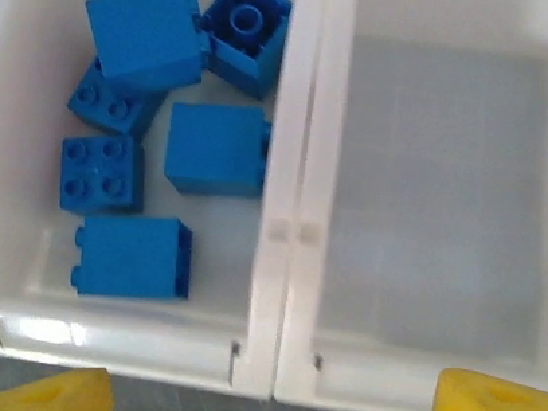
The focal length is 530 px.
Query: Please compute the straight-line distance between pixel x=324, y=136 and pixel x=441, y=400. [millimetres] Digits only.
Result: 95
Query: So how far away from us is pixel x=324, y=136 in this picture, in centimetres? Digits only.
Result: 16.7
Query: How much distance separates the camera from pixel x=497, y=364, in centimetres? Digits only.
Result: 22.3
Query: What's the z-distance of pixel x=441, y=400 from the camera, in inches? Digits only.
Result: 3.6
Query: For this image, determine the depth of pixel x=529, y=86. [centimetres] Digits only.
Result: 24.9
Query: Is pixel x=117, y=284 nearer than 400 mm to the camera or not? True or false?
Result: True
